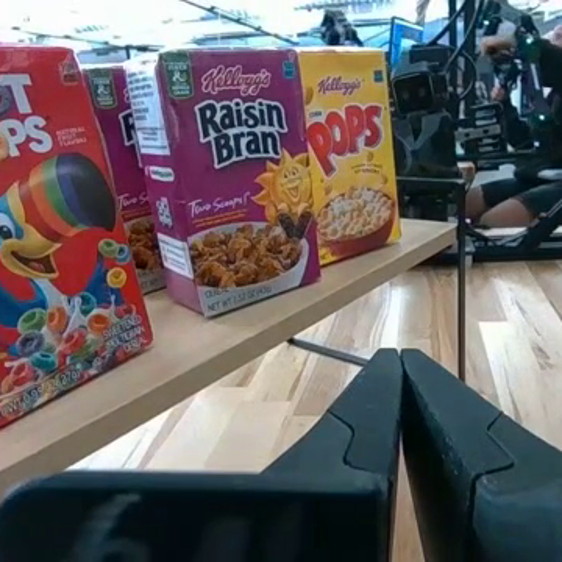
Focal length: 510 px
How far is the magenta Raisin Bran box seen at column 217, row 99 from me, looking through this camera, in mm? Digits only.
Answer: 226
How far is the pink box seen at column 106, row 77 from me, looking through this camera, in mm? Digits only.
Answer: 251
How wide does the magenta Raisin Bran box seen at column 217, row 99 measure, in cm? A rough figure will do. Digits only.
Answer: 8
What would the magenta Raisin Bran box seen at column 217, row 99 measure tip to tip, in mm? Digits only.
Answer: 118
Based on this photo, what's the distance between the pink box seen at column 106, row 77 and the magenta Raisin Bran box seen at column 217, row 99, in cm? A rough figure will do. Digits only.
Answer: 7
